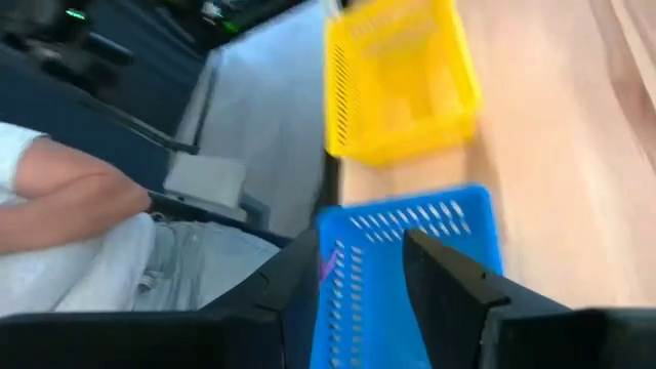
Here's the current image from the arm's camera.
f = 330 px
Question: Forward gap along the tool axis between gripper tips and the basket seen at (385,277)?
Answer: 0.117 m.

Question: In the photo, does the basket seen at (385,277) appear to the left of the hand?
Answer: No.

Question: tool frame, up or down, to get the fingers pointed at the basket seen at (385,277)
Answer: Down.

